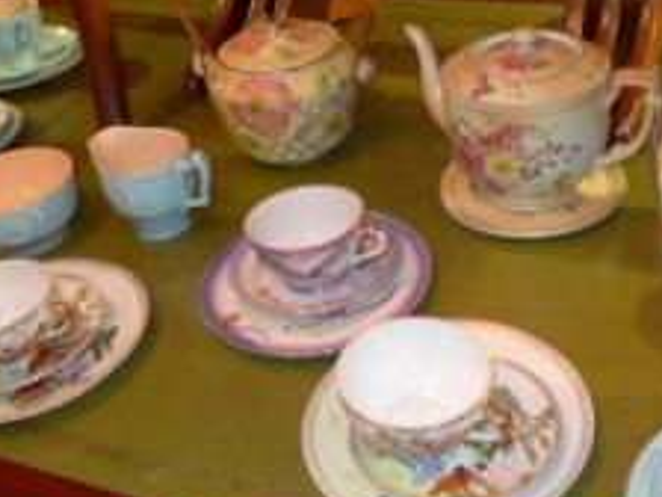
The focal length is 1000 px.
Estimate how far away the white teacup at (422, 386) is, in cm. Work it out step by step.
Edges: (334, 386), (493, 386)
Actual span ≈ 10.5 cm
Span in pixels = 493 - 334 = 159 px
Distance = focal length · actual span / span in pixels = 1000 · 10.5 / 159 = 66.0 cm
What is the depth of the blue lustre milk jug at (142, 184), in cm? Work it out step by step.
Edges: (96, 176), (212, 176)
Actual span ≈ 10.4 cm
Span in pixels = 212 - 96 = 116 px
Distance = focal length · actual span / span in pixels = 1000 · 10.4 / 116 = 89.7 cm
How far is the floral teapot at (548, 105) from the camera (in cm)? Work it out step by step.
Edges: (423, 97), (660, 97)
Actual span ≈ 19.3 cm
Span in pixels = 660 - 423 = 237 px
Distance = focal length · actual span / span in pixels = 1000 · 19.3 / 237 = 81.4 cm
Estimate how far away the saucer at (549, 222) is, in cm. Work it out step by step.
Edges: (438, 198), (623, 202)
Actual span ≈ 16.3 cm
Span in pixels = √((623 - 438)² + (202 - 198)²) = 185 px
Distance = focal length · actual span / span in pixels = 1000 · 16.3 / 185 = 88.1 cm
